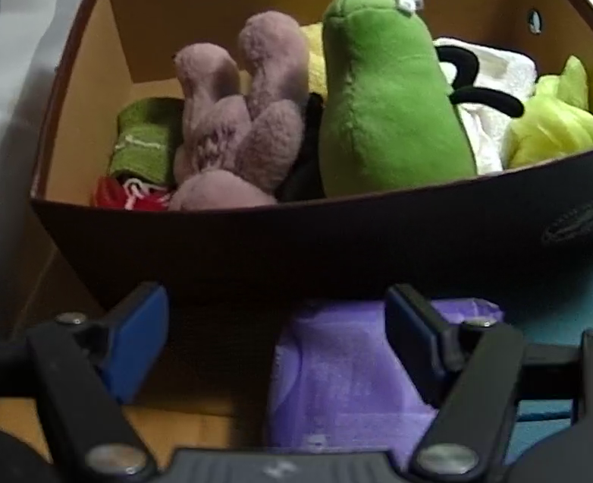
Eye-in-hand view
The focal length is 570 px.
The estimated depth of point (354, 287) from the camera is 29.7cm.
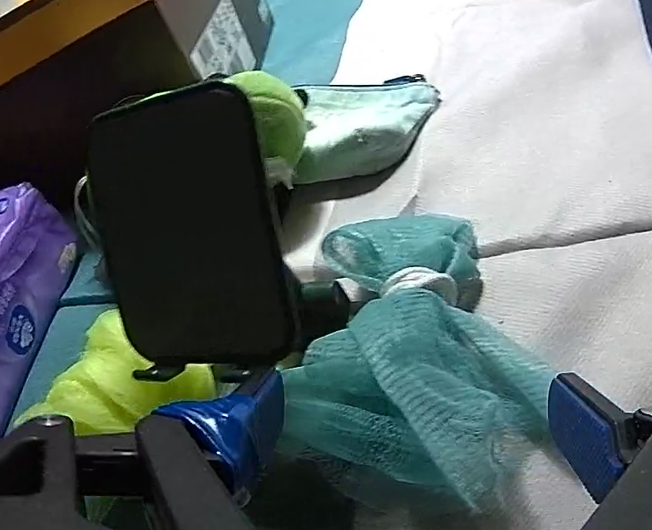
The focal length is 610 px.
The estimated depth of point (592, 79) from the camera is 30.1cm.
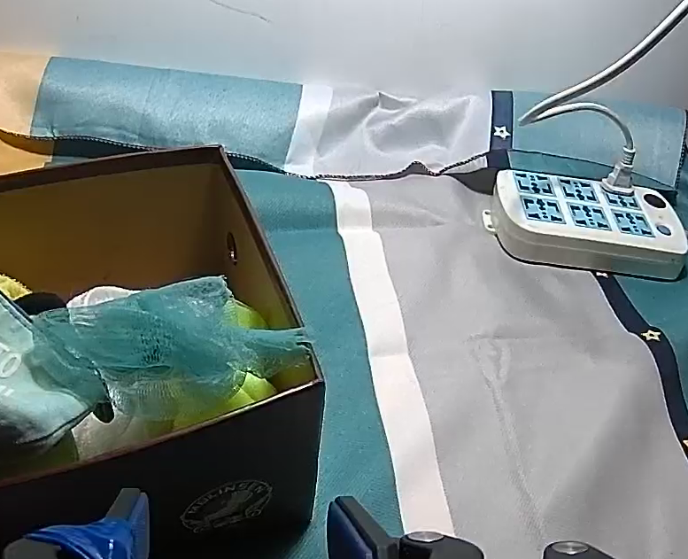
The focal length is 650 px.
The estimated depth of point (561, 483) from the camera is 35.6cm.
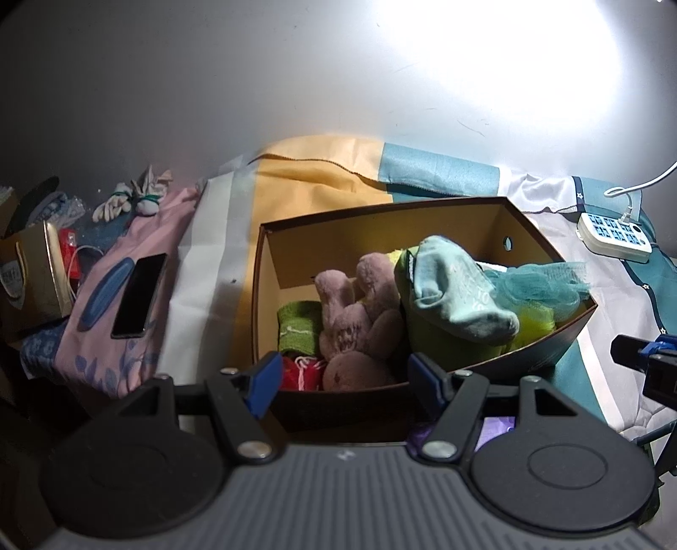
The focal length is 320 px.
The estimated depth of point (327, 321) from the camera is 32.9cm.
